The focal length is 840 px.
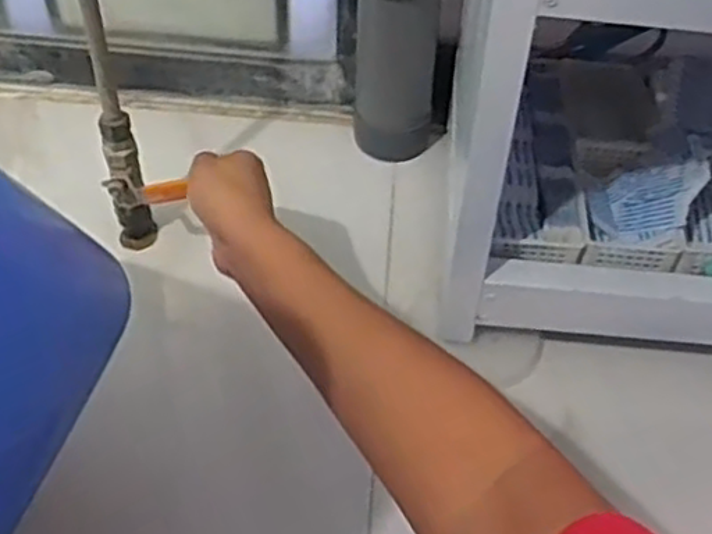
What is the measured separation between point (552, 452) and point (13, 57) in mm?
657

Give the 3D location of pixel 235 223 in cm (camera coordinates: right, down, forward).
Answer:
(-7.3, -2.9, 52.8)

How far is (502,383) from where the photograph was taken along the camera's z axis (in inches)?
25.86

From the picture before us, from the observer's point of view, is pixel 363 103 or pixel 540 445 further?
pixel 363 103

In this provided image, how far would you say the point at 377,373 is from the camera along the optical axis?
0.451m

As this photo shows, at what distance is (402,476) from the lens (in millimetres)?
436

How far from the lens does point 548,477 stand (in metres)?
0.395

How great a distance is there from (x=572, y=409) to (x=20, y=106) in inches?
23.24

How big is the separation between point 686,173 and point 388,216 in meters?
0.261

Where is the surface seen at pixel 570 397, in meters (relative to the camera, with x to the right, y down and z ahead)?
(0.165, 0.095, 0.653)

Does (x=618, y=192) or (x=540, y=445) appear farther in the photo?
(x=618, y=192)

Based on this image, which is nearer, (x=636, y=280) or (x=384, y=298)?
(x=636, y=280)

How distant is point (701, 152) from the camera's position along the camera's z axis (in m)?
0.660

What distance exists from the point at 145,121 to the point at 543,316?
42.2 centimetres

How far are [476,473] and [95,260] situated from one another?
0.815 feet

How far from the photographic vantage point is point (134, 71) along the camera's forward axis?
82.0cm

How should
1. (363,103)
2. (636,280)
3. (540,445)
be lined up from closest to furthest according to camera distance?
1. (540,445)
2. (636,280)
3. (363,103)

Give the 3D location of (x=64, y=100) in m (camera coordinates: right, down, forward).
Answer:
(-0.295, -0.172, 0.863)

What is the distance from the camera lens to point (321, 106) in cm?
83.5

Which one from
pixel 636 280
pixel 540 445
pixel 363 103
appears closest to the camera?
pixel 540 445

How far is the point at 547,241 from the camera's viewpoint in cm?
63.3

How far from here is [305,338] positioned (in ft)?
1.601

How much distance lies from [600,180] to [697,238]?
93 millimetres
